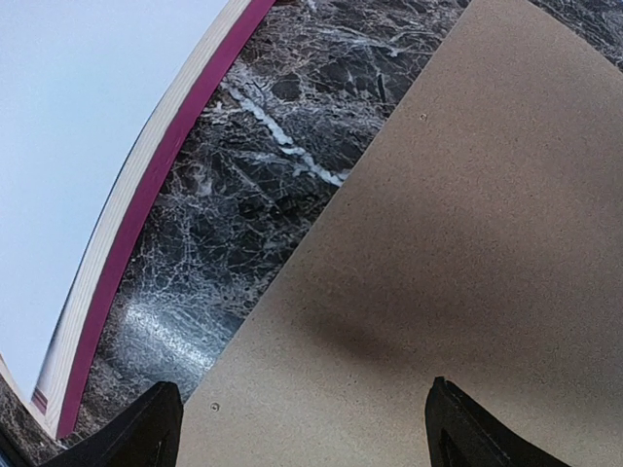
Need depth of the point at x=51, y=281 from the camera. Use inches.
7.3in.
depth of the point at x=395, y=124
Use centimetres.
The point at x=395, y=124 sits about 14.7cm away.
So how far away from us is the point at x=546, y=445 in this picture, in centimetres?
I'd say 12.0cm.
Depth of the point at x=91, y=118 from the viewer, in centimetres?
The point at x=91, y=118 sits about 19.0cm away.
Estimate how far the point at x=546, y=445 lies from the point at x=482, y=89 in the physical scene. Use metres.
0.191m or so.
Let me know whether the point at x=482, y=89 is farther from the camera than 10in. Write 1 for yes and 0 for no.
0
